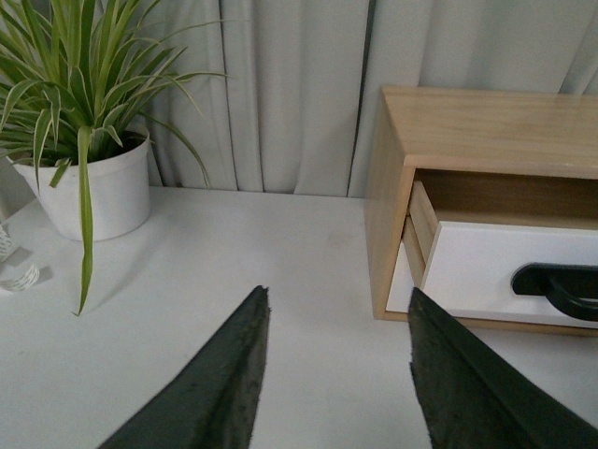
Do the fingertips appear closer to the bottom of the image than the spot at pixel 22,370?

No.

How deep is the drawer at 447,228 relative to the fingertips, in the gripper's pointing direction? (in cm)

15.1 cm from the fingertips.

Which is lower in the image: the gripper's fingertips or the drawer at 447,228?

In the image, the gripper's fingertips appear lower than the drawer at 447,228.

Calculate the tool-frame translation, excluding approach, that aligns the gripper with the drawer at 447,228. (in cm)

It's 9.6 cm right and 6.5 cm down.

